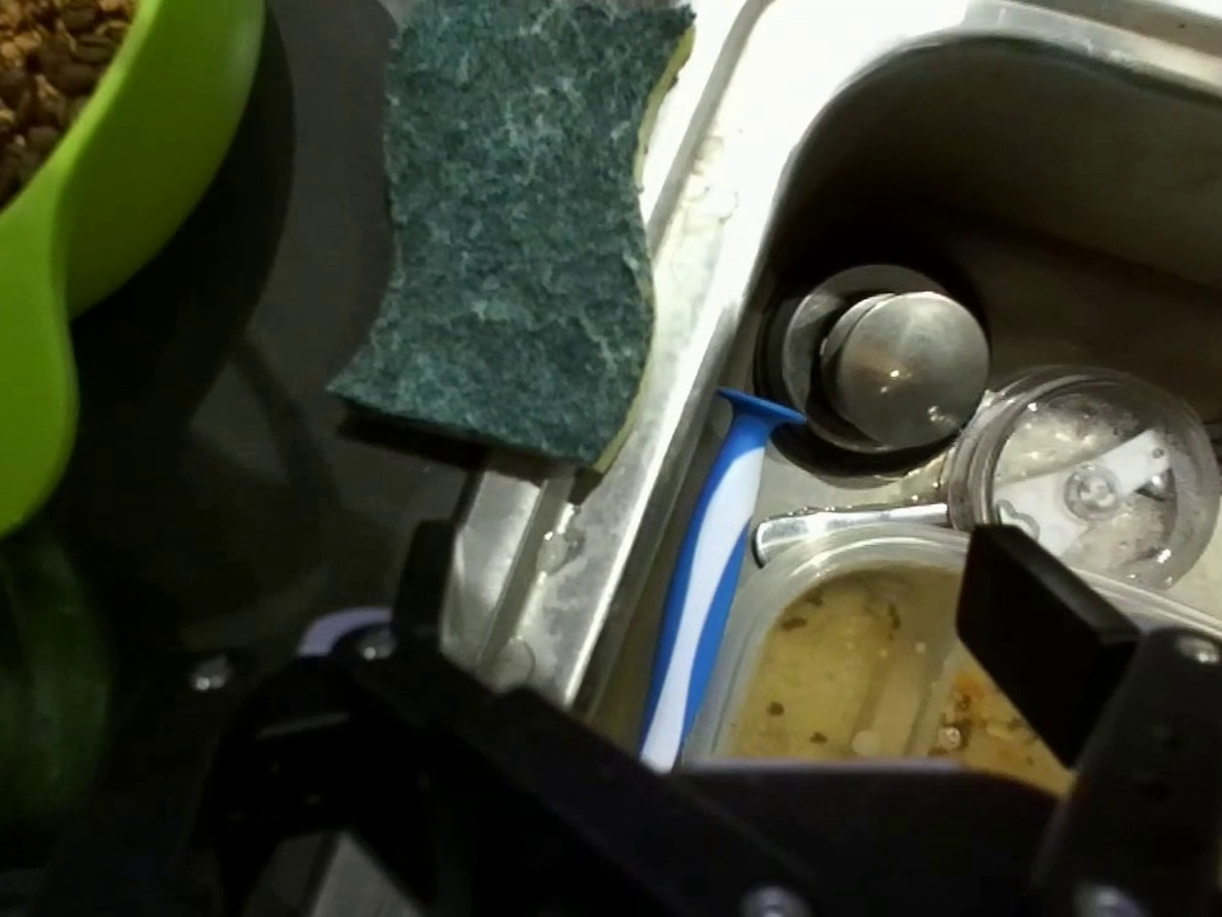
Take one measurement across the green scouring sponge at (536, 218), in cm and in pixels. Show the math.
Actual size ≈ 6.2 cm
Edges: (391, 192), (644, 238)
Size in the image = √((644 − 391)² + (238 − 192)²) = 257 px
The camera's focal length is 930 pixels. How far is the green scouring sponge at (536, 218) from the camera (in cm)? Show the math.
Distance from the camera = focal length × actual size ÷ size in the image = 930 × 6.2 ÷ 257 = 22.4 cm
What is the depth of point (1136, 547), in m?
0.331
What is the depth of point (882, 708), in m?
0.319
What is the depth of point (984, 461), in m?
0.331
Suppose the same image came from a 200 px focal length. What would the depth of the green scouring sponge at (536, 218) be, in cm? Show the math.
Distance from the camera = focal length × actual size ÷ size in the image = 200 × 6.2 ÷ 257 = 4.8 cm
